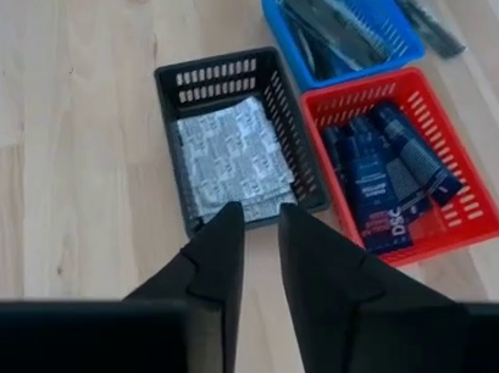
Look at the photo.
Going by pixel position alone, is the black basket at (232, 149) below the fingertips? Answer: no
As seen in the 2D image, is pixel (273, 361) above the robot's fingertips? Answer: no
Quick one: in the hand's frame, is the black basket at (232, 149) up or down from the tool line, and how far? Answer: 0.07 m down
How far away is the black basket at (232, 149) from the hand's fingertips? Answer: 0.25 m
